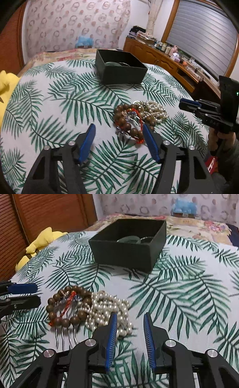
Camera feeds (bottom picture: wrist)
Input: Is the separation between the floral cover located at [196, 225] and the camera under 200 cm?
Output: yes
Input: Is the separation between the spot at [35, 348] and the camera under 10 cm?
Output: no
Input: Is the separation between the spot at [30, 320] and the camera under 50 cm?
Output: yes
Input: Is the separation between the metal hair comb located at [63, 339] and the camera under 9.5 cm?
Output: no
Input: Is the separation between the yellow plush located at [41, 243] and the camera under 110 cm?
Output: yes
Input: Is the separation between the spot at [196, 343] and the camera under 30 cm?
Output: yes
